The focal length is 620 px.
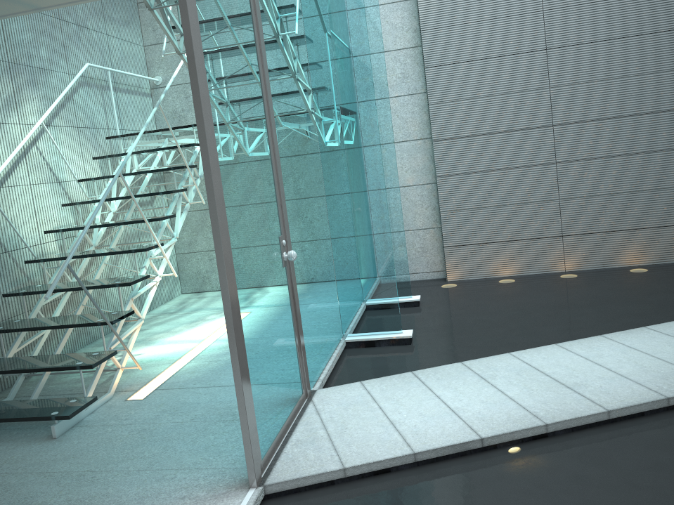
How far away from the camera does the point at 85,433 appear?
293 cm

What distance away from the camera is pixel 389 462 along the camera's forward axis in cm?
233

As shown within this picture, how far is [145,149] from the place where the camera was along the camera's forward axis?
572cm

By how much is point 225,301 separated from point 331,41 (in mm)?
2142

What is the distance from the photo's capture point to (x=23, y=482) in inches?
98.7

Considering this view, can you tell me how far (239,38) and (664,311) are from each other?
3.06 meters

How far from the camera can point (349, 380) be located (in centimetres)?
337

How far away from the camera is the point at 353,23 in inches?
144

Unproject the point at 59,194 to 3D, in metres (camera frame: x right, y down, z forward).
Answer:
(-1.99, -0.41, 4.42)

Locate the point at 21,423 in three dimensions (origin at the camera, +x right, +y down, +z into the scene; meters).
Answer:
(-1.59, 0.86, 3.16)

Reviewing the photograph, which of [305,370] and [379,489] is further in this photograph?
[305,370]

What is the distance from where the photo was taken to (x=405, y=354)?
3688 mm

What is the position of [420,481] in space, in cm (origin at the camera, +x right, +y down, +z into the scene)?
(30, 82, 226)

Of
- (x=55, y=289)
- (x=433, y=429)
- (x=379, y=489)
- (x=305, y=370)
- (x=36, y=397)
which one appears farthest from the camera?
(x=55, y=289)

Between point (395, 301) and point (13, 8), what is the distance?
2.58m

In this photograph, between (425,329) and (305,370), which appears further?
(425,329)

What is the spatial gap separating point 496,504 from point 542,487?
0.61 feet

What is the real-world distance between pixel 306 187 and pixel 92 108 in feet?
8.14

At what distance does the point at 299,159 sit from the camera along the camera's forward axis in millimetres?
3295

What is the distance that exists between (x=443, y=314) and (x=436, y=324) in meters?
0.25

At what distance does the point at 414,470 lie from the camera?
2.35 meters

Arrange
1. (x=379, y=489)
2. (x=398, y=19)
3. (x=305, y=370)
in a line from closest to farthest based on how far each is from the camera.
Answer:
(x=379, y=489)
(x=305, y=370)
(x=398, y=19)

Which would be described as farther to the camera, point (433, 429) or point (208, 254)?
point (208, 254)
